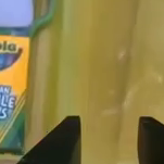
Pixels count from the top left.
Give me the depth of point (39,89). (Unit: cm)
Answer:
approximately 32.7 centimetres
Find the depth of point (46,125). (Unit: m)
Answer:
approximately 0.317 metres
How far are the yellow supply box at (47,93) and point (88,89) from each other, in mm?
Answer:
approximately 40 millimetres
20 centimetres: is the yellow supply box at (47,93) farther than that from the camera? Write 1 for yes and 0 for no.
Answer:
1
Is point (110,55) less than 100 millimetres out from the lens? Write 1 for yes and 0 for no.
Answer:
0
